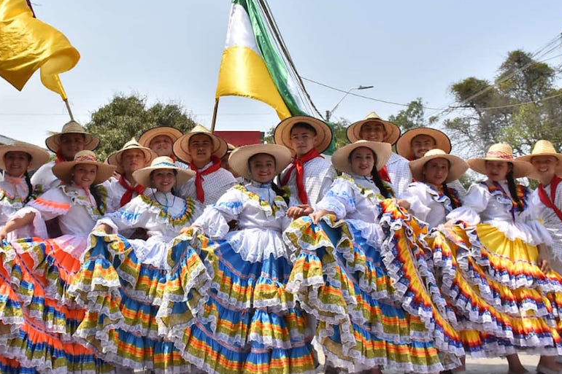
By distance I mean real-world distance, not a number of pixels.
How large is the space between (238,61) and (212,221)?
240 cm

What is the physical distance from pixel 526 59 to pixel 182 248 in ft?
108

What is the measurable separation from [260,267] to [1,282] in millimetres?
1767

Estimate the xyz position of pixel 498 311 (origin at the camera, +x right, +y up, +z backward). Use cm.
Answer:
(158, -91, -441)

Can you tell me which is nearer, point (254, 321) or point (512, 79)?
point (254, 321)

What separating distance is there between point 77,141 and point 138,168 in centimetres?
59

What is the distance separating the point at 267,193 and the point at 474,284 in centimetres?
165

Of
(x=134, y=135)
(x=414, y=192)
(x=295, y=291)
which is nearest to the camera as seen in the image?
(x=295, y=291)

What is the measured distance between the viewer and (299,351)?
402 cm

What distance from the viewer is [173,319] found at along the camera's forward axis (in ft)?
12.8

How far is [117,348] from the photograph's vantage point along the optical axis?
13.1 ft

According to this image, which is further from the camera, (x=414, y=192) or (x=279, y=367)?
(x=414, y=192)

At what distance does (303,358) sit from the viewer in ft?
13.1

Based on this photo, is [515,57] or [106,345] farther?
[515,57]

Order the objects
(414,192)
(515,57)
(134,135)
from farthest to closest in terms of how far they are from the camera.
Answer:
(515,57)
(134,135)
(414,192)

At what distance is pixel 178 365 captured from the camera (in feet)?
13.4

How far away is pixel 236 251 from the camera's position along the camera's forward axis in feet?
13.6

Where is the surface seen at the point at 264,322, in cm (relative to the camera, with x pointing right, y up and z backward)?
(-11, -90, -394)

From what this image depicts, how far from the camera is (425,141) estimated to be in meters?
5.45

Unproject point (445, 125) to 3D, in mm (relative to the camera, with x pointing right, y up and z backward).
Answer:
(9345, 3551, -33781)

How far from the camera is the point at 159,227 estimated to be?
175 inches

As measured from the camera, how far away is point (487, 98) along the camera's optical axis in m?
34.1

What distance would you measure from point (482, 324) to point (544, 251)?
97 centimetres
